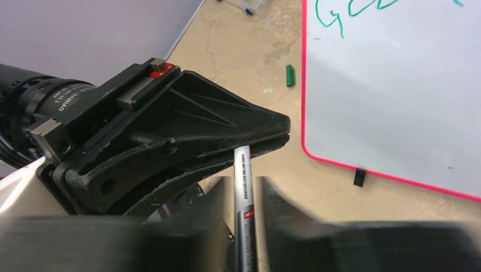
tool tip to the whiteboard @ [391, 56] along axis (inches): 6.7
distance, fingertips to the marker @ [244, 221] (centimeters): 3.9
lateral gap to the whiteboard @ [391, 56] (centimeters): right by 16.5
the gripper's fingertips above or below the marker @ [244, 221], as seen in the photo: above
